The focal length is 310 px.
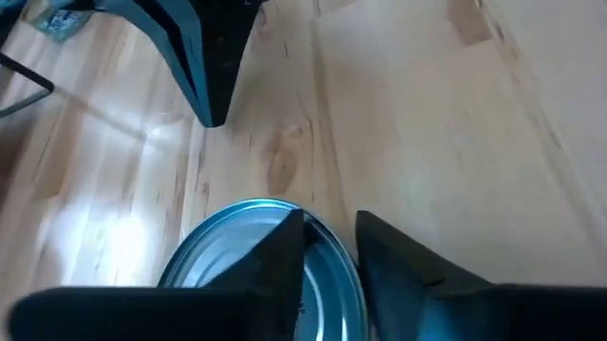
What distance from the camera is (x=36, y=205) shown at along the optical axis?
22.7 centimetres

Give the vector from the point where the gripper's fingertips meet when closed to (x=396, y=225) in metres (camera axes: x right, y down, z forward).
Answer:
(0.025, 0.001, 0.008)

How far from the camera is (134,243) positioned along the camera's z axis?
170mm

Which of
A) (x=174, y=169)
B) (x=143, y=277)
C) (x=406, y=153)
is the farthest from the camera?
(x=174, y=169)

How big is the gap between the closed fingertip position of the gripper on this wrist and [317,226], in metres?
0.008

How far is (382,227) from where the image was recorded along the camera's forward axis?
0.295ft

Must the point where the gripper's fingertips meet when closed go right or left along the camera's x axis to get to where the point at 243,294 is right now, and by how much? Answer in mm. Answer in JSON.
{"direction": "left", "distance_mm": 17}

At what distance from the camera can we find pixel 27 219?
22.5 cm

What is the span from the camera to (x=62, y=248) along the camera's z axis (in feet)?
0.643

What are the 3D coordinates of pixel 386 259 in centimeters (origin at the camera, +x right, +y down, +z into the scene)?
(2.0, 2.1, 7.6)

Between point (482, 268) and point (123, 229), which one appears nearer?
point (482, 268)

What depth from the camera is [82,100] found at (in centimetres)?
25.7

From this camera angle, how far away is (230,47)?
0.161 meters

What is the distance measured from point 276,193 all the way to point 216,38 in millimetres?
84

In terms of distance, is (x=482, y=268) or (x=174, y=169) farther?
(x=174, y=169)

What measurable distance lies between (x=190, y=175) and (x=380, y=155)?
105mm

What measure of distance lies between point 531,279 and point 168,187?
0.170m

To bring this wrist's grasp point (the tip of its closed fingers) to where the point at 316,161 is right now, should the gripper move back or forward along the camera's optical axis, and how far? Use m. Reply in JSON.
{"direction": "forward", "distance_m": 0.032}

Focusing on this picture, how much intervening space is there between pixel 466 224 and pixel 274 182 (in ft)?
0.271

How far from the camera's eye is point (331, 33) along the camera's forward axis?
167 mm

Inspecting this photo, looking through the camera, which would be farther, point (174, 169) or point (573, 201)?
point (174, 169)

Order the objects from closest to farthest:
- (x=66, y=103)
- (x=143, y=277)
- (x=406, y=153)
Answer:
(x=406, y=153) → (x=143, y=277) → (x=66, y=103)

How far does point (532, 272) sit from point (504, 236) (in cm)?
1.3

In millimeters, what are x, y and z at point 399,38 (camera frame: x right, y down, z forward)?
(45, -65, 147)

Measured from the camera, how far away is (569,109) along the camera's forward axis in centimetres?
10.7

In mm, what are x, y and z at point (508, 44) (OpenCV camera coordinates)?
(83, -52, 124)

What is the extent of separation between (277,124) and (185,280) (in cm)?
8.6
